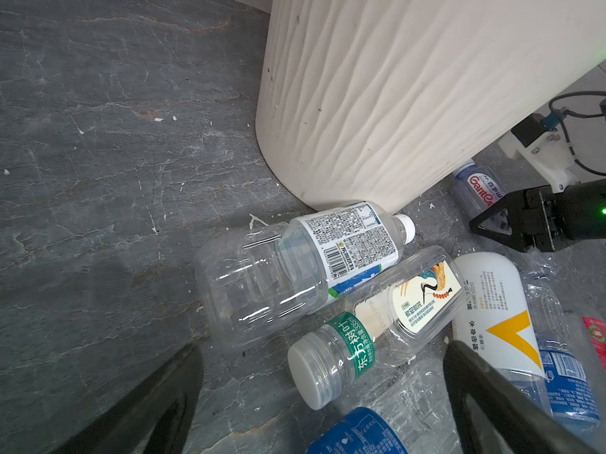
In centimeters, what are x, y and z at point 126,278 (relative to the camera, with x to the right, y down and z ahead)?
(-12.2, 3.3, 19.1)

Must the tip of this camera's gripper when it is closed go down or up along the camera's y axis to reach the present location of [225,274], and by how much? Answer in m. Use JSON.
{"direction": "up", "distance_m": 0.021}

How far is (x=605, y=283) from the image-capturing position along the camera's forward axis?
42.8 centimetres

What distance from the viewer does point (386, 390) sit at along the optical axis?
21.0 centimetres

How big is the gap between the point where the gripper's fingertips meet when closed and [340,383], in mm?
85

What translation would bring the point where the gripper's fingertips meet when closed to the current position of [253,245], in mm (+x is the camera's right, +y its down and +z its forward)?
(-38, -36, 68)

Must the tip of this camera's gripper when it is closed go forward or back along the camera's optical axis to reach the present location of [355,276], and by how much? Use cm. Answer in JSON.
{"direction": "forward", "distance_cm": 8.6}

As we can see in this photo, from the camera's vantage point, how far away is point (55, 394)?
157 mm

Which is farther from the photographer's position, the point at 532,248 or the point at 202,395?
the point at 532,248

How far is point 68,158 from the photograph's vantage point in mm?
213

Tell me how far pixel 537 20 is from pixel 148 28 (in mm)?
376

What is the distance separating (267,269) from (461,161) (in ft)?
0.591

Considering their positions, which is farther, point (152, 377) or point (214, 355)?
point (214, 355)

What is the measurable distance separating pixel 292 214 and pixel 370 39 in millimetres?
160

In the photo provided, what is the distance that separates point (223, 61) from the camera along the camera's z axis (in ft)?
1.074

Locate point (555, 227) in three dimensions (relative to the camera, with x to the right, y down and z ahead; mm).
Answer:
(269, 1, 247)

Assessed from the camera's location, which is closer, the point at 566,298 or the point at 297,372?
the point at 297,372

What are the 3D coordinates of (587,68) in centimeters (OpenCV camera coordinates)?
(17.1, -8.9, 13.3)

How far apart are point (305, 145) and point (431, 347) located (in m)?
0.222

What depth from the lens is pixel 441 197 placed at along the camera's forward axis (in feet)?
1.199

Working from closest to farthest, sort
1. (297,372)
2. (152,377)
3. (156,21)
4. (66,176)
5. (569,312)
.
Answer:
(152,377) < (297,372) < (66,176) < (569,312) < (156,21)

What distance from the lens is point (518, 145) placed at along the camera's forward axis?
0.278 m

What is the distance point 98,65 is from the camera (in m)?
0.261

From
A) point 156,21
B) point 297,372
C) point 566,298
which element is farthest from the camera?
point 566,298

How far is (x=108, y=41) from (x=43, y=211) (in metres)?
0.194

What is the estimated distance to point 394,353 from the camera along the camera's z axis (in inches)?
7.09

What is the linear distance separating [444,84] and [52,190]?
274 mm
